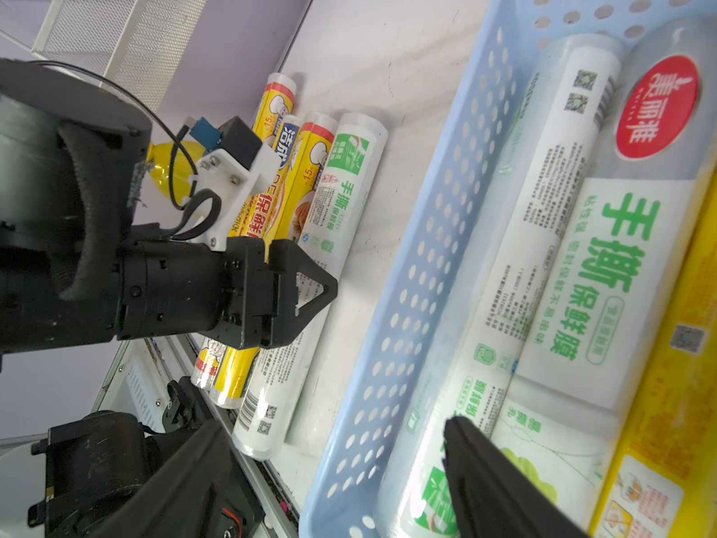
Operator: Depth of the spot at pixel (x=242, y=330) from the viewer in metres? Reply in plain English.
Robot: I'd say 0.182 m.
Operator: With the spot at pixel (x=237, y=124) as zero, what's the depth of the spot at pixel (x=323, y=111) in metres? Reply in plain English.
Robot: The gap is 0.164 m.
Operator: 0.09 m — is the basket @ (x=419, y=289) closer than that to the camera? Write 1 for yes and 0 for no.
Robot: 0
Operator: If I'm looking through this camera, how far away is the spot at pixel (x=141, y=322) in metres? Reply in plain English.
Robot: Somewhere near 0.162 m.
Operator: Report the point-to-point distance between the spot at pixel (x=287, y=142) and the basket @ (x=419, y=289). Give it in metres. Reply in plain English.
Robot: They're about 0.248 m apart.
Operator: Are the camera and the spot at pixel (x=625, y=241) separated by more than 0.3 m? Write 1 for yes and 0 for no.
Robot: 0
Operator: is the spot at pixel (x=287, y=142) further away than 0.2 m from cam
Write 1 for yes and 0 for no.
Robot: 1
